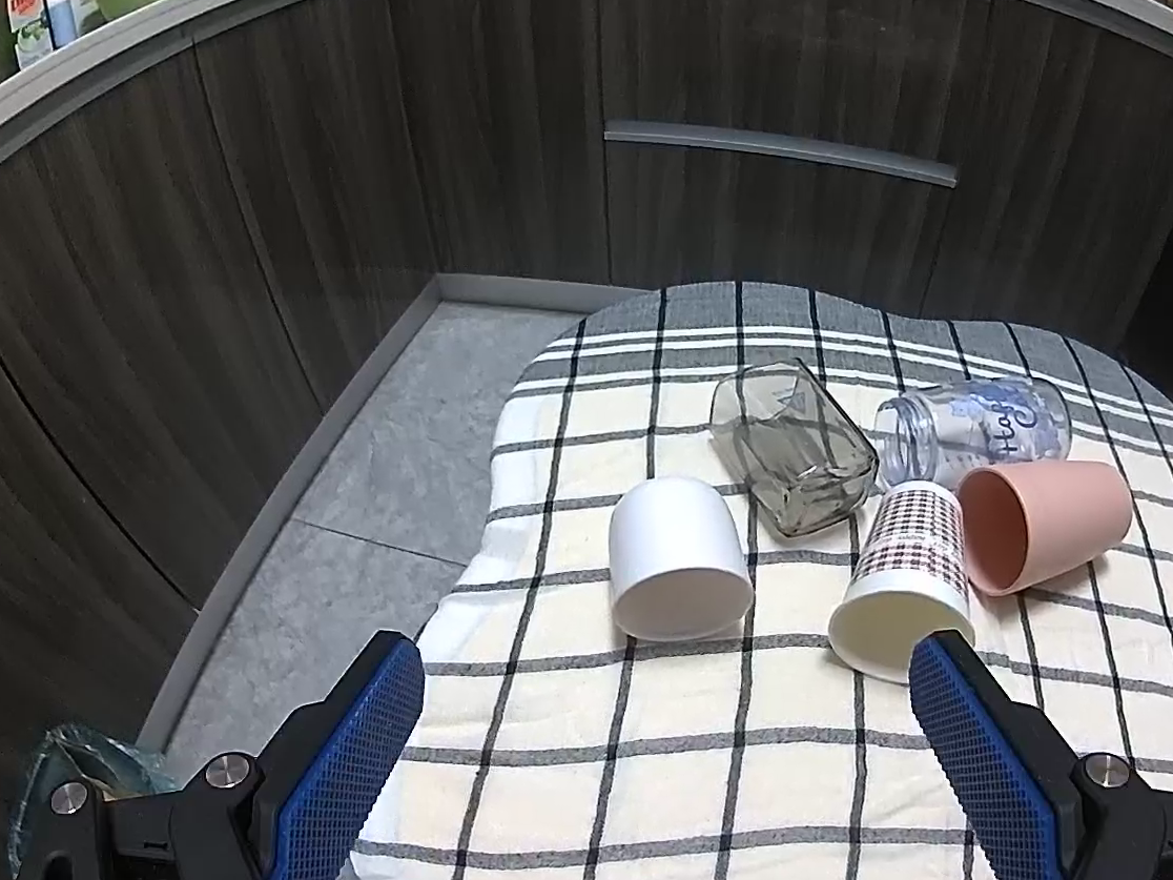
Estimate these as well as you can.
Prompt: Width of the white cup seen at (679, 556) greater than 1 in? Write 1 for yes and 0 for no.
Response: 1

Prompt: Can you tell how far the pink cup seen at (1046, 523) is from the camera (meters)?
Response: That's 0.303 m.

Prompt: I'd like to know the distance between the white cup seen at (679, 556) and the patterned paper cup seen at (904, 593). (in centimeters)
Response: Roughly 10.4 cm.

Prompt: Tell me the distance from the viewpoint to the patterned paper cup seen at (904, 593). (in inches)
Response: Looks like 10.8 in.

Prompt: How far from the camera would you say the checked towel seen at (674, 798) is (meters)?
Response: That's 0.274 m.

